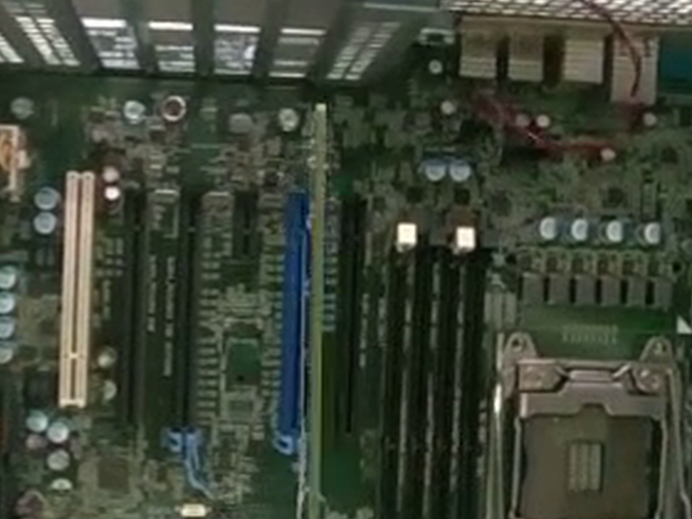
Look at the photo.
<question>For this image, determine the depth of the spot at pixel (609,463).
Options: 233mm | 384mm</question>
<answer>384mm</answer>
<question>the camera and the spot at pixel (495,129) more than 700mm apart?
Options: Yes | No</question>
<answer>No</answer>
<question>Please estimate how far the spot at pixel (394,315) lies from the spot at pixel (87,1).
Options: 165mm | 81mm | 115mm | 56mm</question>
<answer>165mm</answer>
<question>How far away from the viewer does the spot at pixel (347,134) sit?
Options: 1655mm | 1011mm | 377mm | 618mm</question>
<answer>377mm</answer>
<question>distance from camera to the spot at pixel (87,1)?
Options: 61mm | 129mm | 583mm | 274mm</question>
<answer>274mm</answer>
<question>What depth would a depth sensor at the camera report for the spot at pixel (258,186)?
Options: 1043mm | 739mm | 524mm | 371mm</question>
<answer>371mm</answer>
